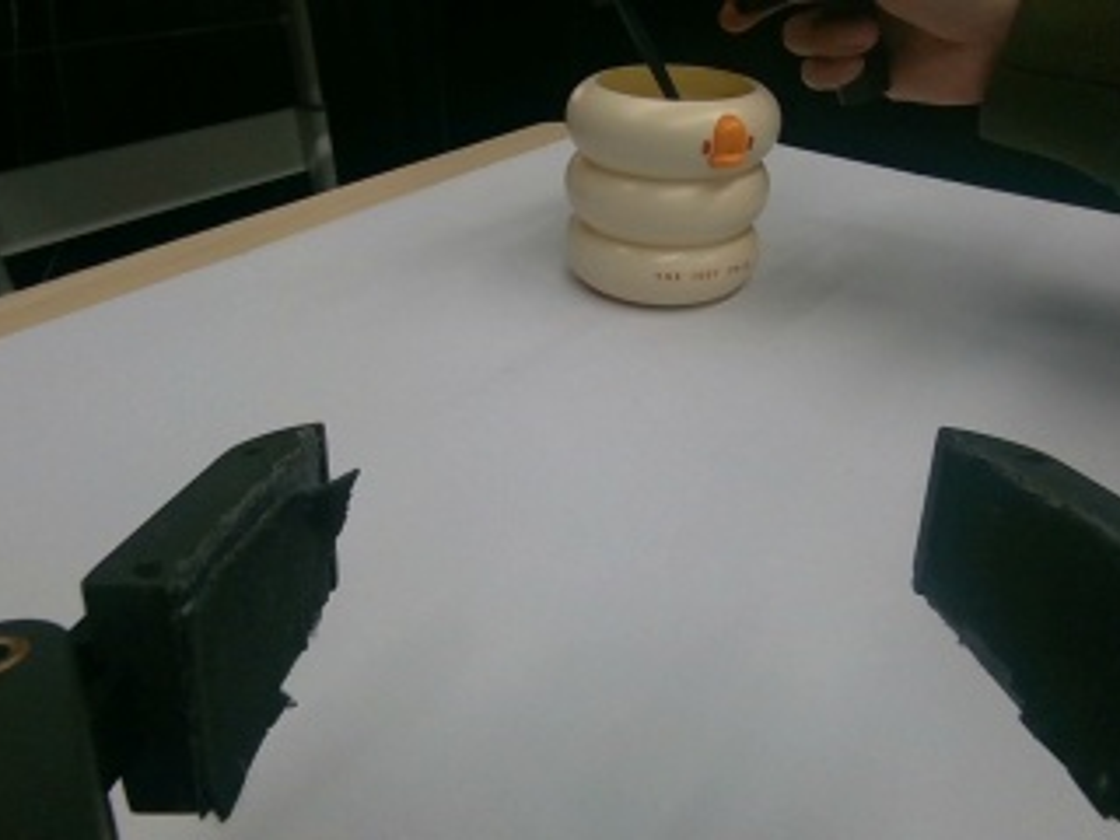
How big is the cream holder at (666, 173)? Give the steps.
True size ≈ 9.6 cm
Edge pixels: (568, 185), (768, 185)
Size in the image = 768 - 568 = 200 px
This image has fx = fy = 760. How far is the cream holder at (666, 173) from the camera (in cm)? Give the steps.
Distance = focal length * true size / size in the image = 760 * 9.6 / 200 = 36.5 cm
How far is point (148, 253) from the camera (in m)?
0.483
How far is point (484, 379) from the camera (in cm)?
33.3
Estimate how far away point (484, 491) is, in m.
0.275
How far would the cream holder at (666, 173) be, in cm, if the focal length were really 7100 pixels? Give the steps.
Distance = focal length * true size / size in the image = 7100 * 9.6 / 200 = 340.8 cm
